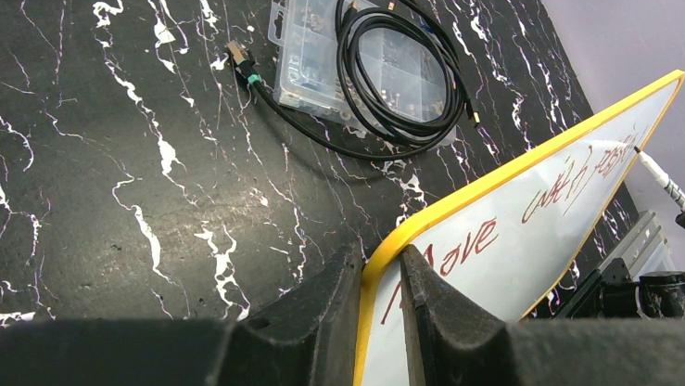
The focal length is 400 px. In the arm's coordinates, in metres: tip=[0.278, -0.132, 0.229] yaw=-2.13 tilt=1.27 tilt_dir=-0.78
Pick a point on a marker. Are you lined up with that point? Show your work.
Marker: pixel (680, 198)
Going straight down, the gripper lands at: (379, 247)
Gap right in the image ≈ 0.316 m
Gap up in the image ≈ 0.081 m
Image right, in the arm's axes = (cos(yaw), sin(yaw)) = (cos(-2.13), sin(-2.13)) = (-0.531, -0.848)
Image up, in the arm's axes = (-sin(yaw), cos(yaw)) = (0.848, -0.531)
Move = gap right · image right + gap up · image up = 0.316 · (-0.531, -0.848) + 0.081 · (0.848, -0.531) = (-0.099, -0.311) m
New position = tip + move = (0.278, -0.132) + (-0.099, -0.311) = (0.179, -0.443) m
Length of the move = √((-0.099)² + (-0.311)²) = 0.326 m
Lined up (within 0.02 m)? 0.326 ≥ 0.02, so no
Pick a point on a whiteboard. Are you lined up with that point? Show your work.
Whiteboard: pixel (501, 235)
Going straight down, the gripper lands at: (379, 247)
Gap right in the image ≈ 0.092 m
Gap up in the image ≈ 0.021 m
Image right, in the arm's axes = (cos(yaw), sin(yaw)) = (cos(-2.13), sin(-2.13)) = (-0.531, -0.848)
Image up, in the arm's axes = (-sin(yaw), cos(yaw)) = (0.848, -0.531)
Move = gap right · image right + gap up · image up = 0.092 · (-0.531, -0.848) + 0.021 · (0.848, -0.531) = (-0.031, -0.089) m
New position = tip + move = (0.278, -0.132) + (-0.031, -0.089) = (0.247, -0.221) m
Length of the move = √((-0.031)² + (-0.089)²) = 0.094 m
Lined up (within 0.02 m)? 0.094 ≥ 0.02, so no
